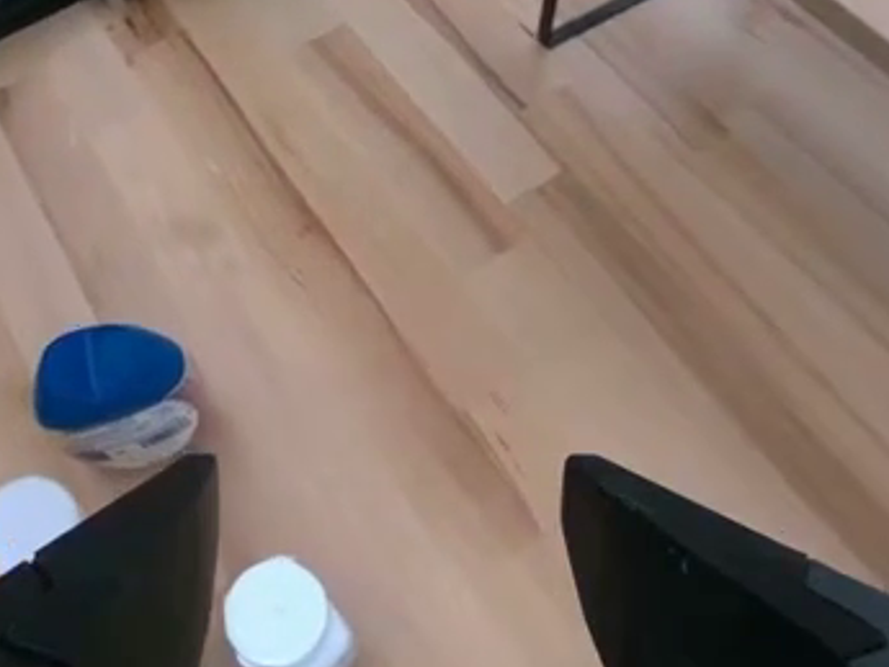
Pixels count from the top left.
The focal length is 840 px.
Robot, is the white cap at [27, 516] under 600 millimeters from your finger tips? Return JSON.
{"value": true}
